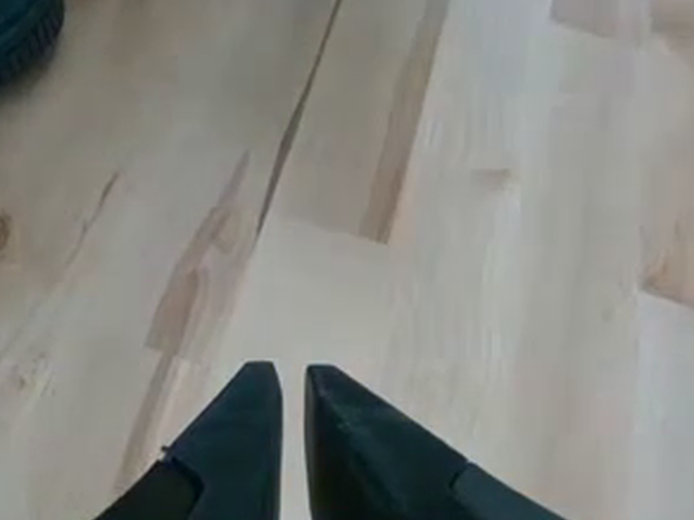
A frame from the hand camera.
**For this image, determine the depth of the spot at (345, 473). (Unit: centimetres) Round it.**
around 8 centimetres

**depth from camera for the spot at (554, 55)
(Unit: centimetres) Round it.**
around 38 centimetres

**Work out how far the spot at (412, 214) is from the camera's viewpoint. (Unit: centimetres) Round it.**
around 30 centimetres

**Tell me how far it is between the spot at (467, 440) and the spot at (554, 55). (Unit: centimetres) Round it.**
around 20 centimetres

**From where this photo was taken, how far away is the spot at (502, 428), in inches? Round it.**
around 10 inches

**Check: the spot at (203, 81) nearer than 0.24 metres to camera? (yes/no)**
no

